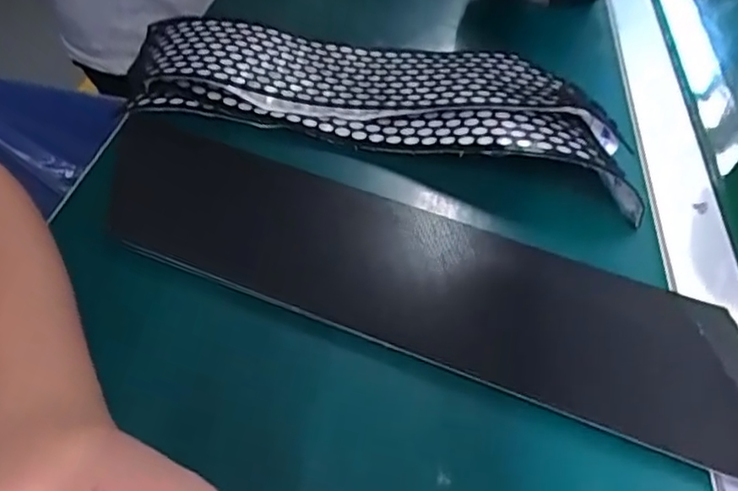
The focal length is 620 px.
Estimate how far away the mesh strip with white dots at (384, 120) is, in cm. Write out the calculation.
Endpoints: (131, 73), (638, 193)
Physical span ≈ 36.9 cm
Span in the image = sqrt((638 - 131)^2 + (193 - 73)^2) = 521 px
Distance = focal length * physical span / span in the image = 620 * 36.9 / 521 = 43.9 cm
